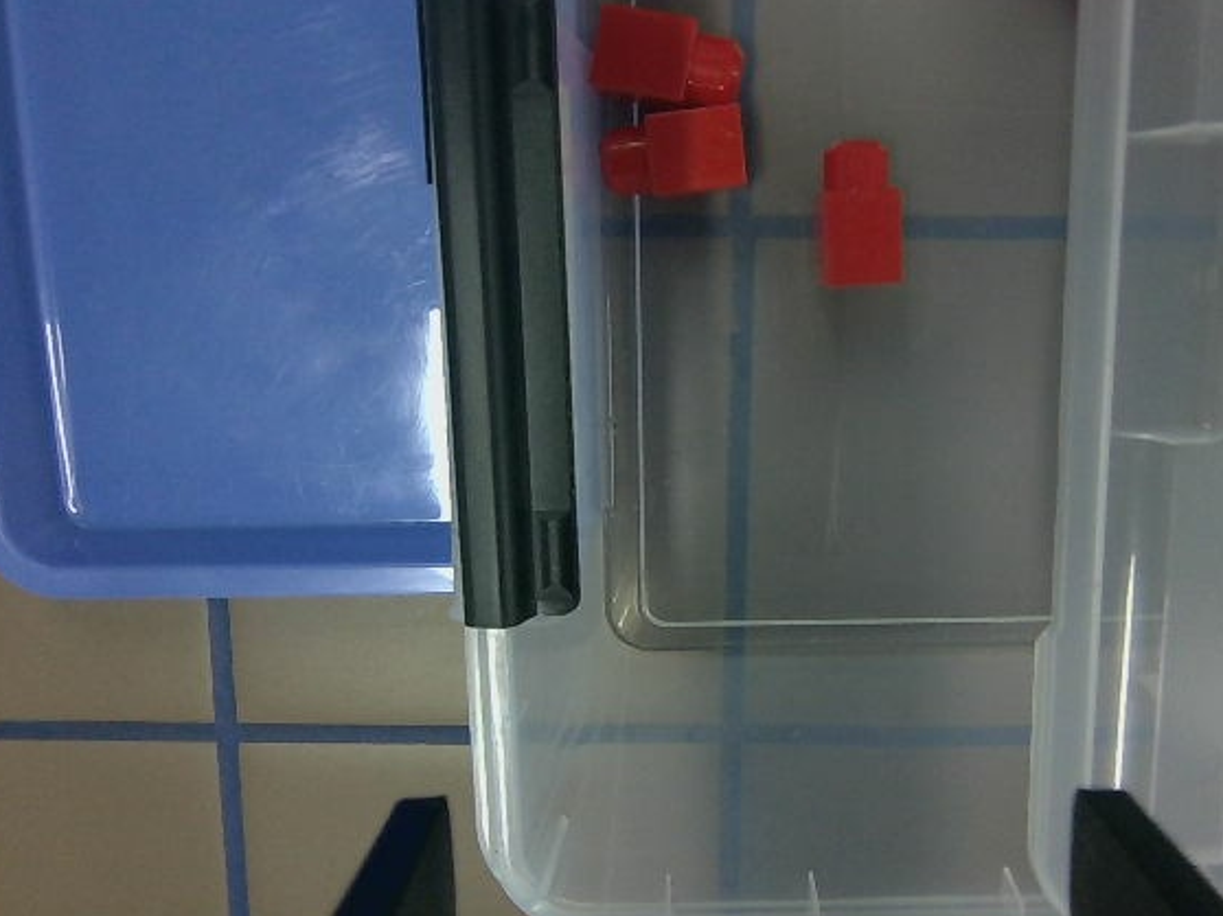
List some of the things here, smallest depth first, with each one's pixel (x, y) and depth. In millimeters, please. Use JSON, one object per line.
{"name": "red plastic block", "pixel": [638, 53], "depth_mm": 387}
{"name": "red plastic block", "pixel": [700, 150], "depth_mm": 393}
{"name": "red plastic block", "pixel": [860, 209], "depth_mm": 396}

